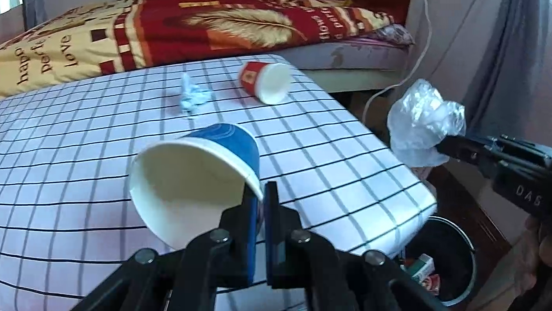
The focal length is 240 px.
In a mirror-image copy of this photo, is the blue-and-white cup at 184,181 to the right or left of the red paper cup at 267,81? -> right
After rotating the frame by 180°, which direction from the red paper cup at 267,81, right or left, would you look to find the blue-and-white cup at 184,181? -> right
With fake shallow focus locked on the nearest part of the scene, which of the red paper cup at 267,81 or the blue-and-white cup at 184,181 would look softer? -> the red paper cup
